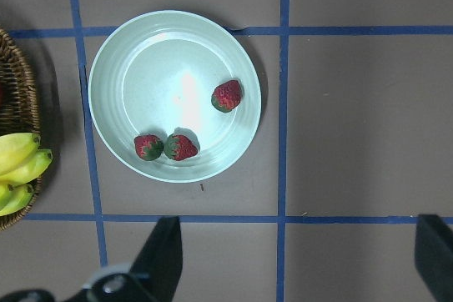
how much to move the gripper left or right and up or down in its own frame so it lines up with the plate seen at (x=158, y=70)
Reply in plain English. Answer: Shift 14.8 centimeters left and 4.5 centimeters up.
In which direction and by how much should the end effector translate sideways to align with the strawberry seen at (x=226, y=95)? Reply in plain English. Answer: Around 6.5 centimeters left.
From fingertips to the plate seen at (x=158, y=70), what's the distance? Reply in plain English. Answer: 34.3 centimeters.
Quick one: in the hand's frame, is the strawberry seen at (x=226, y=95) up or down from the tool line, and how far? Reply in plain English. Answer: Go 2.0 centimeters up.
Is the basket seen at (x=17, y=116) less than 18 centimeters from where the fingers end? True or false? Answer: false
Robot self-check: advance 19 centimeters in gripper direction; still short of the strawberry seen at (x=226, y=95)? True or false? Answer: true
